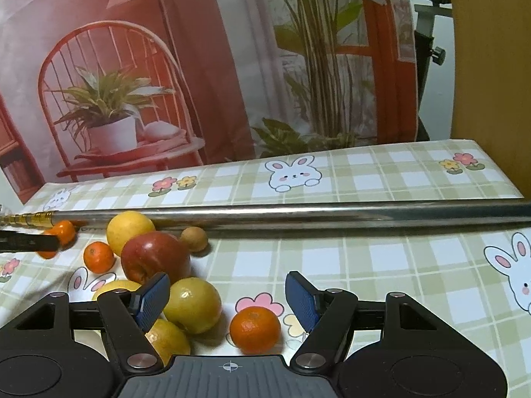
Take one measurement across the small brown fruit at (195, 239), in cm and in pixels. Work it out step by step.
Physical size ≈ 2.9 cm
Edge pixels: (186, 228), (204, 249)
Size in the image = √((204 - 186)² + (249 - 228)²) = 28 px
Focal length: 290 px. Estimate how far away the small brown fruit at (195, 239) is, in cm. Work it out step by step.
Depth = focal length × physical size / size in the image = 290 × 2.9 / 28 = 30.0 cm
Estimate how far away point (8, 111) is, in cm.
61.2
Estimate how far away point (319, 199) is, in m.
0.319
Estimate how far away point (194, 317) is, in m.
0.201
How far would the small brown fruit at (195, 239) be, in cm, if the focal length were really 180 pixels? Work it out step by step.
Depth = focal length × physical size / size in the image = 180 × 2.9 / 28 = 18.6 cm
